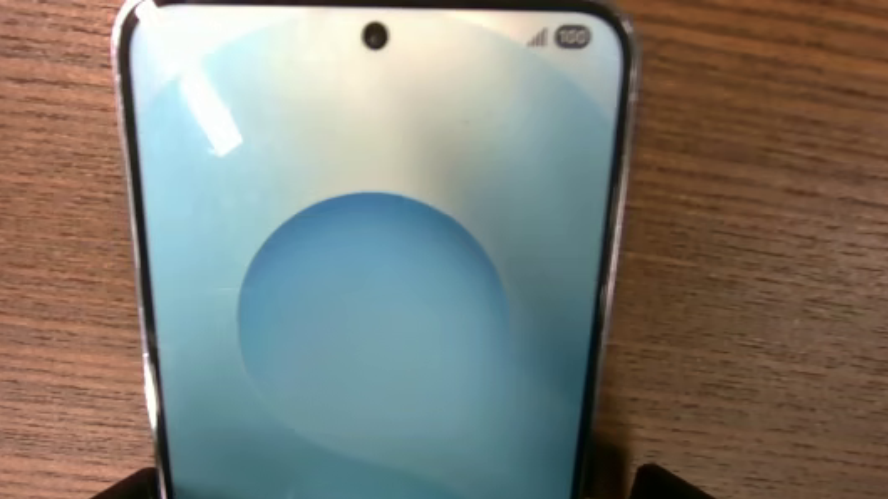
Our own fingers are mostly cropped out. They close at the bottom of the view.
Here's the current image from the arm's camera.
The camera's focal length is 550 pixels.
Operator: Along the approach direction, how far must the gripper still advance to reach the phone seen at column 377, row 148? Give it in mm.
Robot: Around 6 mm forward.
